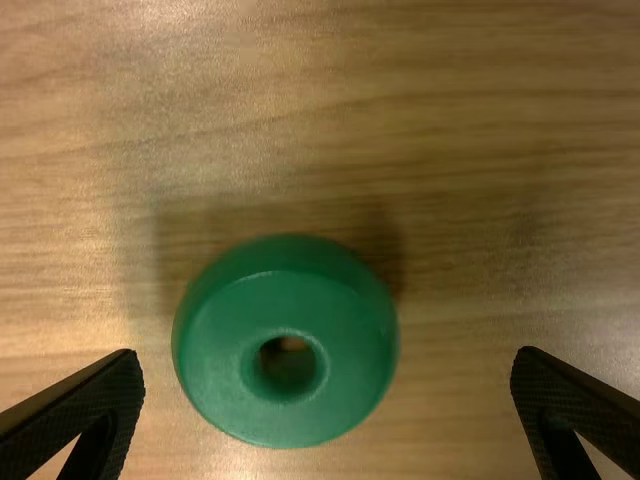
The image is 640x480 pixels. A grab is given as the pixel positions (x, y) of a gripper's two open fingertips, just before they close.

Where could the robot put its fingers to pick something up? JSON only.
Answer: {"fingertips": [[136, 321], [428, 336]]}

